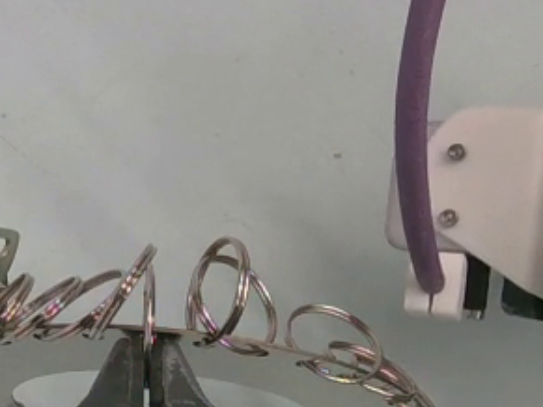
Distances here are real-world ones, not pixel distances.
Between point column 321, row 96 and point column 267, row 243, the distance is 0.10 m.
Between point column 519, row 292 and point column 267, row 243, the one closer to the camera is point column 519, row 292.
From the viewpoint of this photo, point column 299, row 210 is 0.40 m away.
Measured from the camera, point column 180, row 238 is 0.39 m away.
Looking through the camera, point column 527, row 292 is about 0.25 m away.
